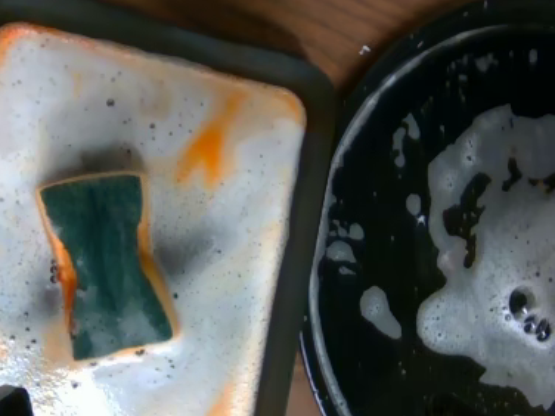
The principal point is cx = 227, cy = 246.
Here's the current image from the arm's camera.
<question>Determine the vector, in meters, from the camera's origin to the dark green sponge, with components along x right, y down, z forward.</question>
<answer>(-0.060, 0.011, 0.235)</answer>
